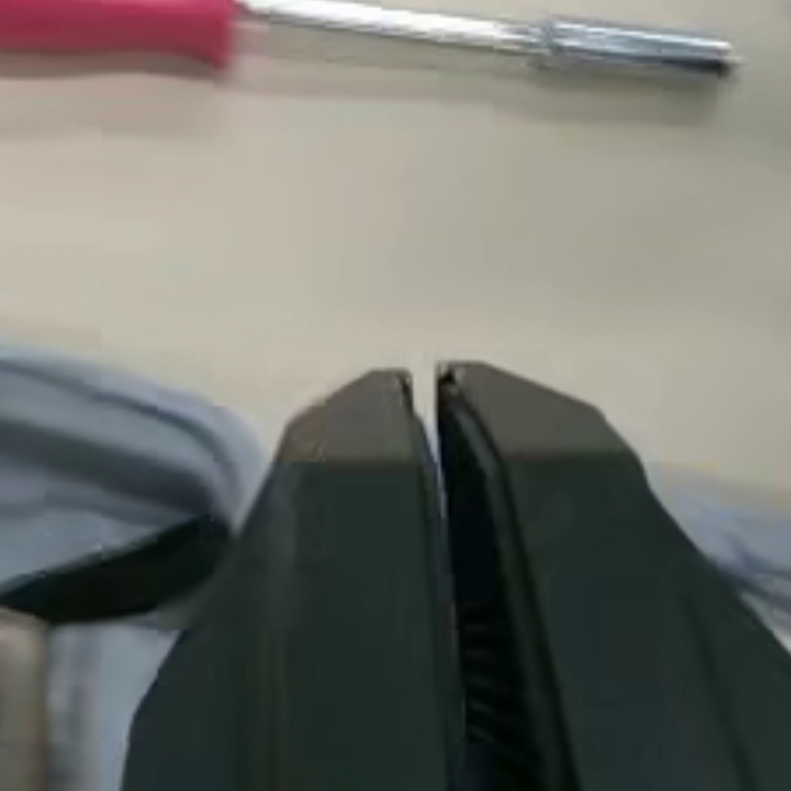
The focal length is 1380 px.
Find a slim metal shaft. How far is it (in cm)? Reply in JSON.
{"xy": [540, 40], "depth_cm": 23.4}
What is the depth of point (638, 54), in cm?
23.4
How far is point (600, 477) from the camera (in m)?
0.077
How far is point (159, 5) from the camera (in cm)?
22.2
